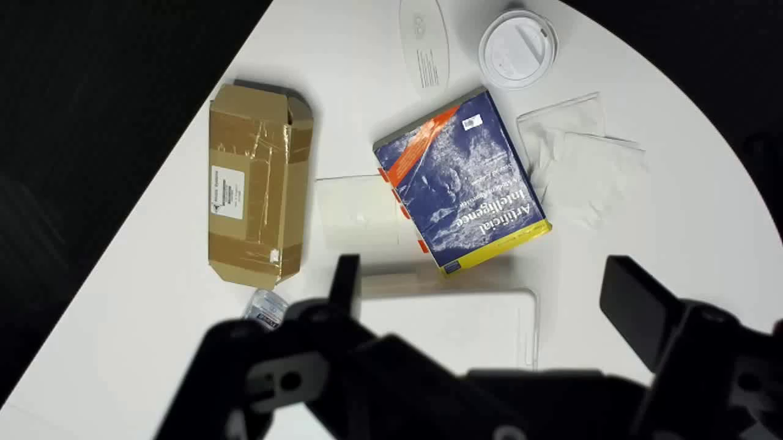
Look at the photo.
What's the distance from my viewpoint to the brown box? Roughly 616mm.
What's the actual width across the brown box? Roughly 140mm.
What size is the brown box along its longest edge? Roughly 305mm.
